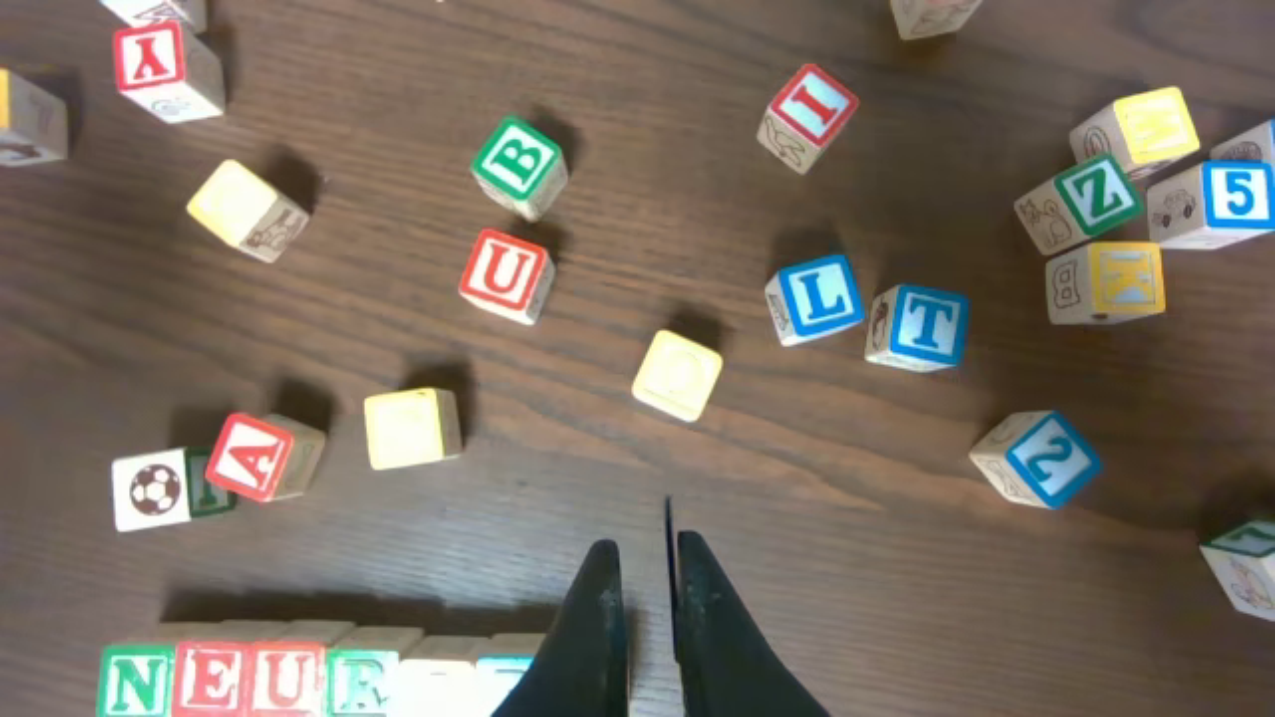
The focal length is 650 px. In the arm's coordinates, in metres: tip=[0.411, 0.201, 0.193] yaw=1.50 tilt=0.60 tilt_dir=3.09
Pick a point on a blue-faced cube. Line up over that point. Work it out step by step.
Blue-faced cube: at (919, 327)
Going straight down, the gripper lands at: (638, 508)
Error right in the image ≈ 0.116 m
Error up in the image ≈ 0.075 m
Image right, in the arm's axes = (cos(yaw), sin(yaw)) = (cos(1.50), sin(1.50)) = (0.071, 0.997)
Image up, in the arm's axes = (-sin(yaw), cos(yaw)) = (-0.997, 0.071)
Move = error right × image right + error up × image up = 0.116 × (0.071, 0.997) + 0.075 × (-0.997, 0.071) = (-0.067, 0.121) m
New position = tip + move = (0.411, 0.201) + (-0.067, 0.121) = (0.344, 0.322) m
Length of the move = √((-0.067)² + 0.121²) = 0.138 m
Lined up to begin with (within 0.02 m)? 0.138 ≥ 0.02, so no
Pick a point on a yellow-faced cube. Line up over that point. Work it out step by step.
Yellow-faced cube: at (680, 371)
Going straight down, the gripper lands at: (638, 508)
Error right in the image ≈ 0.017 m
Error up in the image ≈ 0.057 m
Image right, in the arm's axes = (cos(yaw), sin(yaw)) = (cos(1.50), sin(1.50)) = (0.071, 0.997)
Image up, in the arm's axes = (-sin(yaw), cos(yaw)) = (-0.997, 0.071)
Move = error right × image right + error up × image up = 0.017 × (0.071, 0.997) + 0.057 × (-0.997, 0.071) = (-0.056, 0.021) m
New position = tip + move = (0.411, 0.201) + (-0.056, 0.021) = (0.355, 0.222) m
Length of the move = √((-0.056)² + 0.021²) = 0.060 m
Lined up to begin with (within 0.02 m)? 0.060 ≥ 0.02, so no
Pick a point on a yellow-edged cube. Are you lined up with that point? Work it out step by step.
Yellow-edged cube: at (242, 208)
Going straight down, the gripper lands at: (638, 508)
Error right in the image ≈ -0.170 m
Error up in the image ≈ 0.126 m
Image right, in the arm's axes = (cos(yaw), sin(yaw)) = (cos(1.50), sin(1.50)) = (0.071, 0.997)
Image up, in the arm's axes = (-sin(yaw), cos(yaw)) = (-0.997, 0.071)
Move = error right × image right + error up × image up = -0.170 × (0.071, 0.997) + 0.126 × (-0.997, 0.071) = (-0.138, -0.161) m
New position = tip + move = (0.411, 0.201) + (-0.138, -0.161) = (0.273, 0.040) m
Length of the move = √((-0.138)² + (-0.161)²) = 0.212 m
Lined up (within 0.02 m)? 0.212 ≥ 0.02, so no
